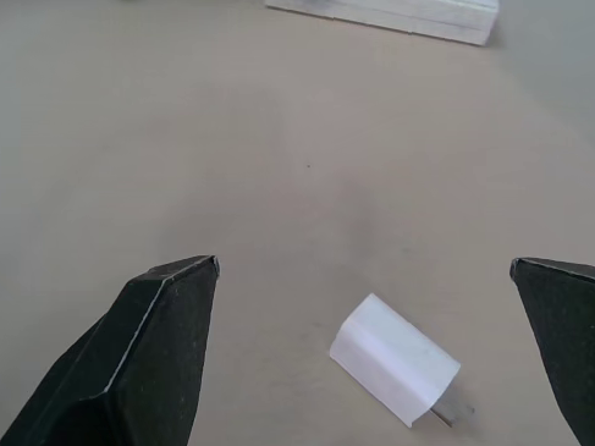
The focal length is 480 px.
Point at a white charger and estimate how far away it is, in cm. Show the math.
Position in the image: (396, 359)
Endpoints: (379, 401), (431, 339)
Size in pixels = √((431 - 379)² + (401 - 339)²) = 81 px
Actual size ≈ 3.5 cm
Depth = focal length × actual size / size in pixels = 480 × 3.5 / 81 = 20.7 cm
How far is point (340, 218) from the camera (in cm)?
26.1
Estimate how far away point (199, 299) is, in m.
0.09
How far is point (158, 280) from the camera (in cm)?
7.6
